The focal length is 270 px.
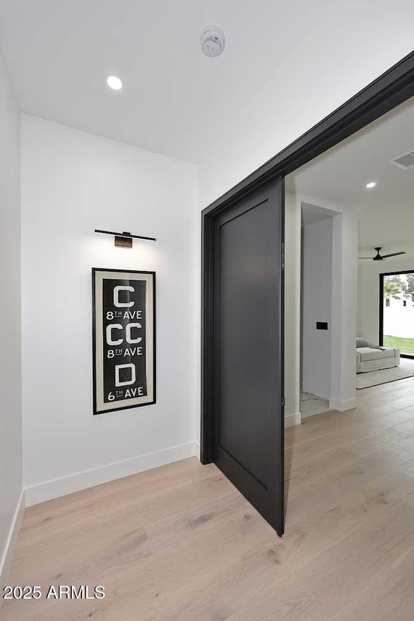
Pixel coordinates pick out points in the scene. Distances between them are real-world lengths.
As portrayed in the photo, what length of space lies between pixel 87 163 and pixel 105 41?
2.80ft

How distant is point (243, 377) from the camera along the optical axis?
2092 millimetres

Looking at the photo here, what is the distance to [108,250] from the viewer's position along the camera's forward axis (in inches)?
87.0

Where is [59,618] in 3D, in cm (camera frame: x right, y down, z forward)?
(-68, 142, 125)

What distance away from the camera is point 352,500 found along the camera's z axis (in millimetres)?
2000

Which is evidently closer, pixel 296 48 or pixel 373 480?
pixel 296 48

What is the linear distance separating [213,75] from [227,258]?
1.19m

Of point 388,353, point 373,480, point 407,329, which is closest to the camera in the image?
point 373,480

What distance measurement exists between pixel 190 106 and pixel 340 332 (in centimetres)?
319

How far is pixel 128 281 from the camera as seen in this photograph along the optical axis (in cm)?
226

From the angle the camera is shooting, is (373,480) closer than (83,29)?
No

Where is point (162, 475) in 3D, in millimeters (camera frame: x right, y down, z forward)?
(-377, 1402, 2314)

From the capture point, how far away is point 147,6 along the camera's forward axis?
1260mm

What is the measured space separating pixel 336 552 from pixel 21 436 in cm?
213

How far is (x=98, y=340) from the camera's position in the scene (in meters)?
2.15

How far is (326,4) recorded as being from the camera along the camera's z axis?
121 cm

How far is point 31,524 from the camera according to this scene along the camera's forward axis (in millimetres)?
1790

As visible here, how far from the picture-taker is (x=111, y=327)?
7.22 feet

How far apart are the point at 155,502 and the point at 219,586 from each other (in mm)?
751

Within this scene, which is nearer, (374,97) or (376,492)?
(374,97)

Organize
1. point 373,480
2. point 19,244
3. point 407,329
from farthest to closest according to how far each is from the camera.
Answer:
point 407,329 → point 373,480 → point 19,244

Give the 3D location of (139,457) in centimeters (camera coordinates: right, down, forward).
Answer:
(-58, 127, 235)

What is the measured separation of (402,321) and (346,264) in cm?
557
